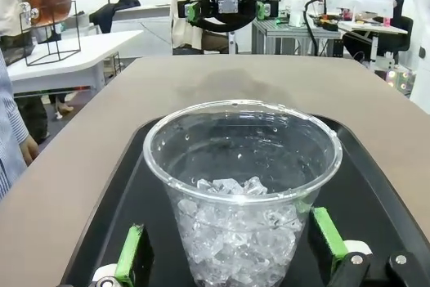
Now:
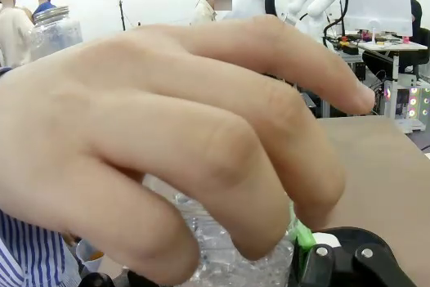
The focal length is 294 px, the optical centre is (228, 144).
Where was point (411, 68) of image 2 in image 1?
[391, 55]
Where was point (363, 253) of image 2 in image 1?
on the gripper
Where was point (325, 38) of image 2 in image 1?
[306, 14]
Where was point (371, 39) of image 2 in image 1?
[351, 19]
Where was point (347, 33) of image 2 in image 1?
[328, 12]
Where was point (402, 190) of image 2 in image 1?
[366, 101]
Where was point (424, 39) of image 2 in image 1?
[405, 26]
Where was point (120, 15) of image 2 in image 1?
out of view
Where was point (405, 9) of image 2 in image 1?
out of view
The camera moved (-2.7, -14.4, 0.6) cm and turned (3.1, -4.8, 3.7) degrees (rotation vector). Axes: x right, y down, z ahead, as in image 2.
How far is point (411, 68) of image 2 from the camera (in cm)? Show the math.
Same point in image 1: (391, 55)
Lens distortion: too large to triangulate
Estimated depth ≈ 247.7 cm
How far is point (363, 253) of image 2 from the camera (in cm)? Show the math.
Same point in image 1: it moves with the camera, so can't triangulate
Estimated depth ≈ 9.7 cm
